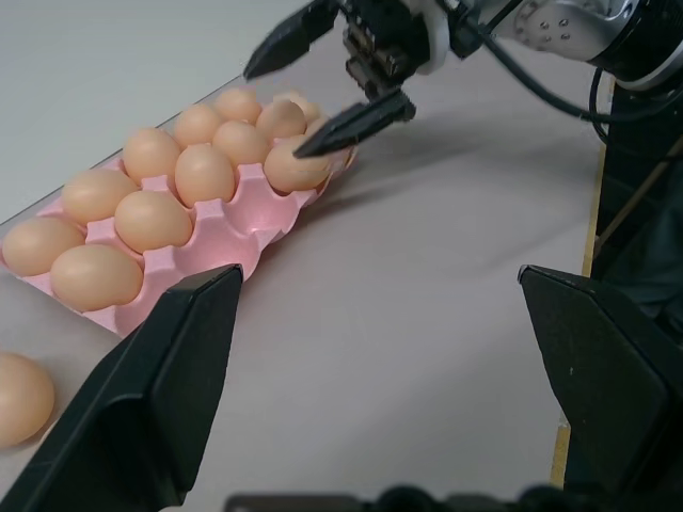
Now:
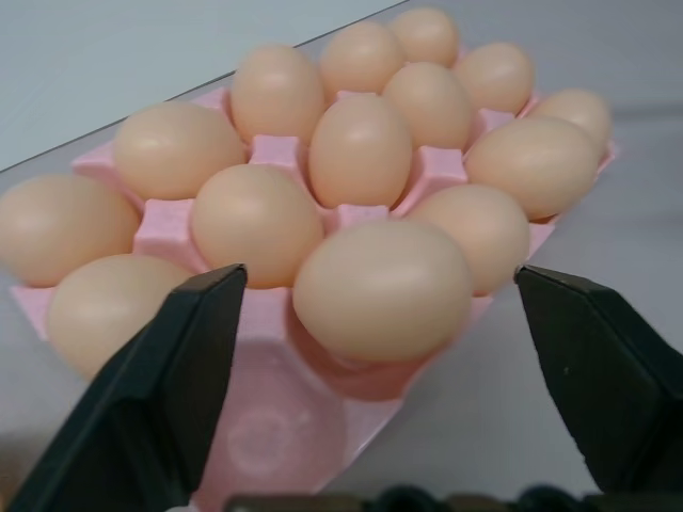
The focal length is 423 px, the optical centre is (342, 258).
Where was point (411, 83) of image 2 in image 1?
[225, 133]
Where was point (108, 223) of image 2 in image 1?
[69, 237]
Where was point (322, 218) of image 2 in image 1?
[189, 213]
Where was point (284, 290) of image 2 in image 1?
[171, 246]
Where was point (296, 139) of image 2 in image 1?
[166, 176]
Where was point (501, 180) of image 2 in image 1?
[281, 173]
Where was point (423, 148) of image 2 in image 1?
[239, 166]
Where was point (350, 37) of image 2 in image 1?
[188, 115]
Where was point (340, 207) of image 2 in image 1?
[195, 204]
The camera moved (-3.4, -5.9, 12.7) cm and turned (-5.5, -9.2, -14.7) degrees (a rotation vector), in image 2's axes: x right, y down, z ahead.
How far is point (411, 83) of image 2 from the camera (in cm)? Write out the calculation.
Same point in image 1: (225, 133)
Lens distortion: small
Corrected for the turn = (225, 133) rotated by (5.5, 9.2, 14.7) degrees = (333, 74)
Disparity in x = 333 - 411 = -78 px
Pixels from centre = 333 - 342 = -9 px
Depth = (focal length × move right - pixels from centre × move ahead) / disparity = (423 × (-3.4) - (-9) × 12.7) / (-78) = (-1438.2 - (-114.3)) / (-78) = -1323.9 / (-78) = 17.0 cm
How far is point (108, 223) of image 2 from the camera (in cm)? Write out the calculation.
Same point in image 1: (69, 237)
Lens distortion: small
Corrected for the turn = (69, 237) rotated by (5.5, 9.2, 14.7) degrees = (171, 144)
Disparity in y = 144 - 223 = -79 px
Pixels from centre = 144 - 258 = -114 px
Depth = (focal length × move down - pixels from centre × move ahead) / disparity = (423 × (-5.9) - (-114) × 12.7) / (-79) = (-2495.7 - (-1447.8)) / (-79) = -1047.9 / (-79) = 13.3 cm
